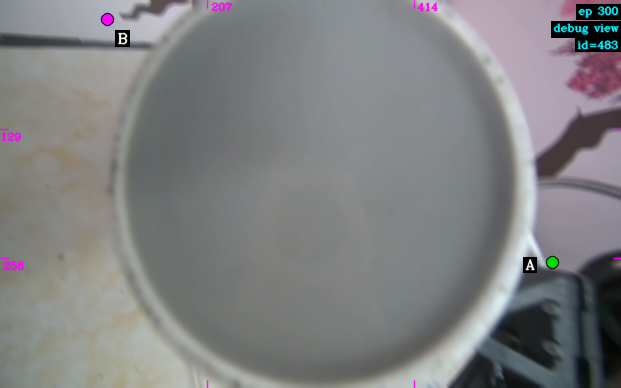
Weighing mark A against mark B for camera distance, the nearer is mark B.
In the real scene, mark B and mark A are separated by 1091 millimetres, point to point.
